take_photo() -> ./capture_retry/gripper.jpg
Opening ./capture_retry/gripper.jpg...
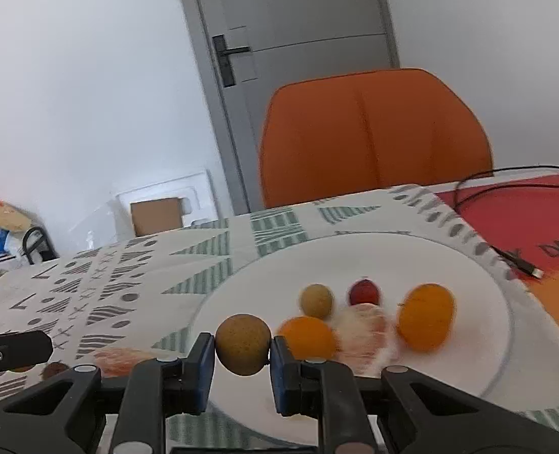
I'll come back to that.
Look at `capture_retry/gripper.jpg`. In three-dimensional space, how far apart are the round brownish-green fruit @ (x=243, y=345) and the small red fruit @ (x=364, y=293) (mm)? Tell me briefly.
Close to 160 mm.
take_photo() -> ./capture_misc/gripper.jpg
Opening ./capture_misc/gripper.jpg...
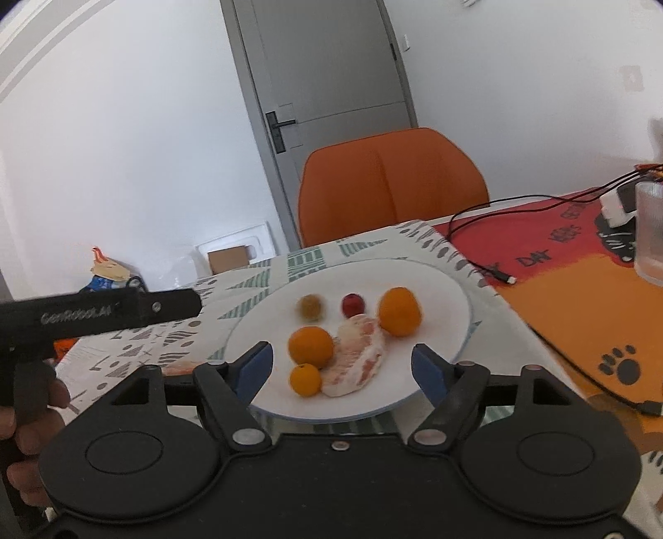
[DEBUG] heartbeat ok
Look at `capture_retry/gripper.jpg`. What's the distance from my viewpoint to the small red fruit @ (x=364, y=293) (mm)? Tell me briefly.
Roughly 263 mm.
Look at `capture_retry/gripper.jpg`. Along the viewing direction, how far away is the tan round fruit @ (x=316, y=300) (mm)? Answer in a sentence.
That's 263 mm.
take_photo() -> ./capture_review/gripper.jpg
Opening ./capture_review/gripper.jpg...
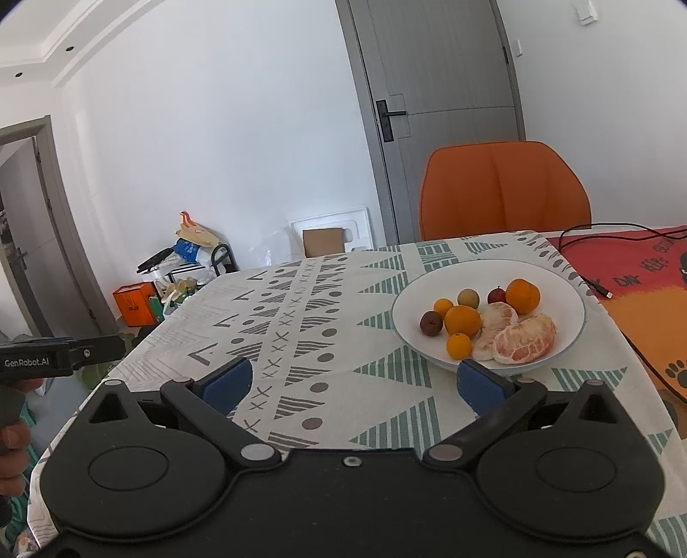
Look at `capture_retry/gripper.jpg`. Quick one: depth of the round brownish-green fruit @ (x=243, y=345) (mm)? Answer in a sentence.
Its depth is about 121 mm.
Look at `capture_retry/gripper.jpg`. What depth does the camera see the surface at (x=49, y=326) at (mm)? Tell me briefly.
Close to 327 mm.
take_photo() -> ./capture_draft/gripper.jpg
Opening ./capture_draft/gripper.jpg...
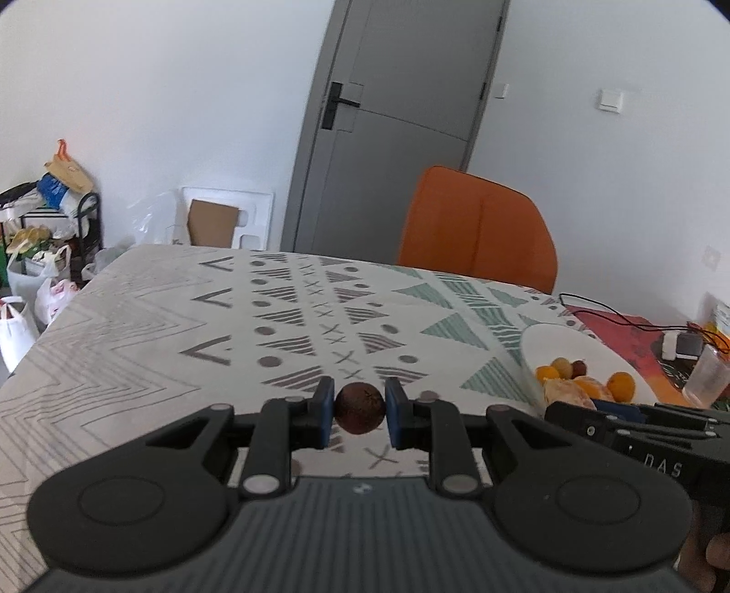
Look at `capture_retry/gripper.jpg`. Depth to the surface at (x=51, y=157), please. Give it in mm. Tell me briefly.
About 1563 mm from the camera.
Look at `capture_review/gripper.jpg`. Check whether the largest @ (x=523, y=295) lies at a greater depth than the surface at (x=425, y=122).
No.
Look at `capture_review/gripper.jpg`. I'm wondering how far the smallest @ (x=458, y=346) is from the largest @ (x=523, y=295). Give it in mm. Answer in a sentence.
I get 96 mm.
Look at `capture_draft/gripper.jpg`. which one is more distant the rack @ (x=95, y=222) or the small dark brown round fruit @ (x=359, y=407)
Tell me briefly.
Looks like the rack.
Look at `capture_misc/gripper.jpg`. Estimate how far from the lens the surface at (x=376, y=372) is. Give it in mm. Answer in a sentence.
It's roughly 220 mm from the lens.
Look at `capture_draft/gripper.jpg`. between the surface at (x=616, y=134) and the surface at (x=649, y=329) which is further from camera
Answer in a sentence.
The surface at (x=616, y=134) sits farther back.
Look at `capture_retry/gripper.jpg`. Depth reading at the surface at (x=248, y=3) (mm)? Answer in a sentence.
It's 1406 mm away.
